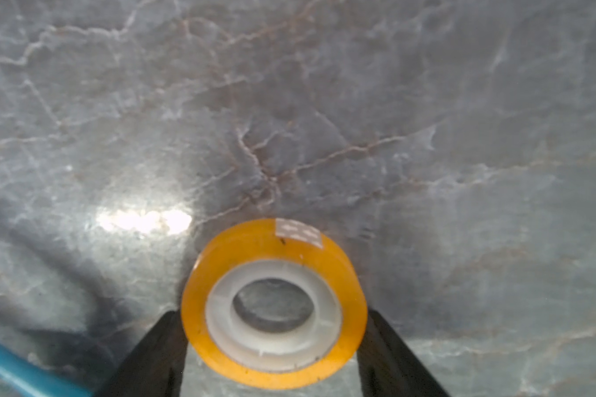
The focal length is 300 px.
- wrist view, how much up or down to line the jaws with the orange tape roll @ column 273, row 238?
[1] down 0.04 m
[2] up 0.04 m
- [2] up 0.04 m
